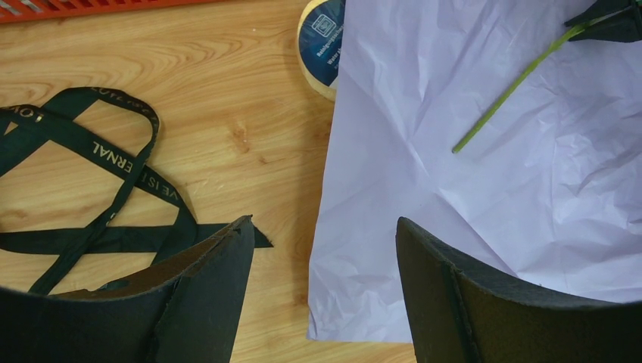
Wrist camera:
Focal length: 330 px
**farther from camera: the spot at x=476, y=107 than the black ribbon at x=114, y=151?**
yes

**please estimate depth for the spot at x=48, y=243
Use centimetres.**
approximately 29.4 centimetres

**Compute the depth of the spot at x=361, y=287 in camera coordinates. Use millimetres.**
approximately 289 millimetres

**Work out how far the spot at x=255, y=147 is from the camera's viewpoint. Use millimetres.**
approximately 327 millimetres

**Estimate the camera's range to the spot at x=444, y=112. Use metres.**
approximately 0.347 metres

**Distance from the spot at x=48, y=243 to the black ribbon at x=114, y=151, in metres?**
approximately 0.100 metres

